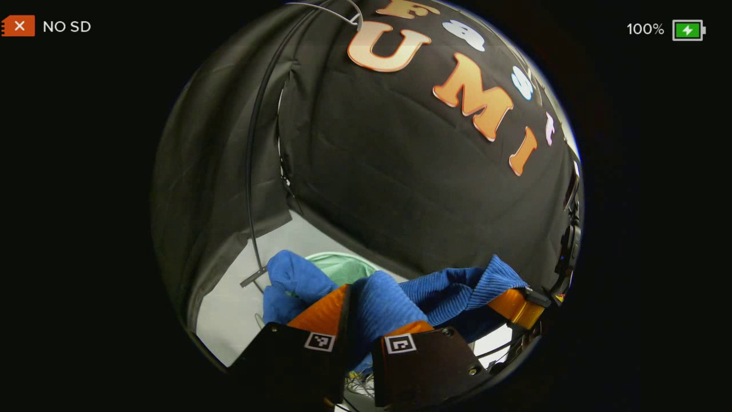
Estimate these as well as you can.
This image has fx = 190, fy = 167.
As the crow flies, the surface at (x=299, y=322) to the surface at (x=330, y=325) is 2 cm.
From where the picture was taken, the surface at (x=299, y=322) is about 8 cm away.
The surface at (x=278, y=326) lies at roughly 7 cm from the camera.
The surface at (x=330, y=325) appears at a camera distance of 8 cm.
